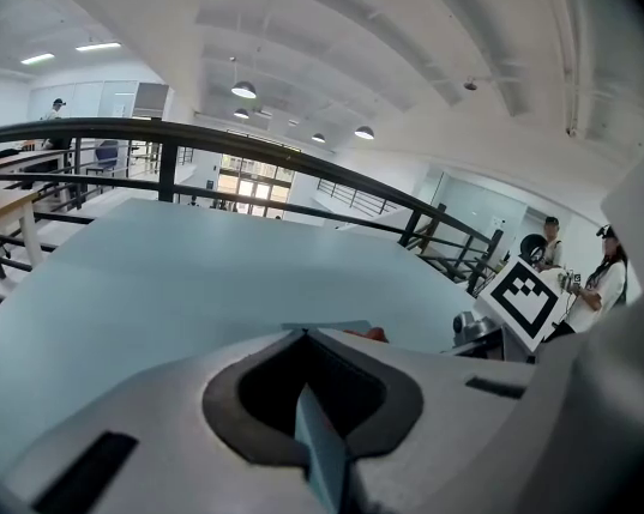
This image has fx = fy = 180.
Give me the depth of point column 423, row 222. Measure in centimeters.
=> Around 386.3 cm.
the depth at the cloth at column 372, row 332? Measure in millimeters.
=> Around 174 mm.
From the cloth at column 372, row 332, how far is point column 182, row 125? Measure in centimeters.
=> Around 78.3 cm.
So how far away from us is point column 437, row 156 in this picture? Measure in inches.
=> Around 148.8 in.
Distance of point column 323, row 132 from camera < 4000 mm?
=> No.
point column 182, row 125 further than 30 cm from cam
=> Yes.
